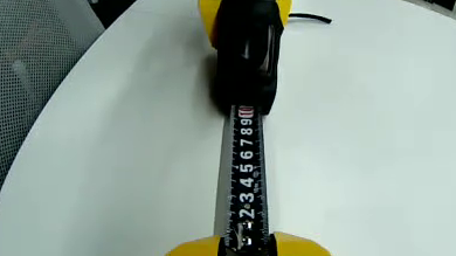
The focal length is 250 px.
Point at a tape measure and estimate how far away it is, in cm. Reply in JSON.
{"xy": [247, 233], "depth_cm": 12.0}
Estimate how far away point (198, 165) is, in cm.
16.8
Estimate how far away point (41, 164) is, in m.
0.152
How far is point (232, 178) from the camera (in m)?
0.146
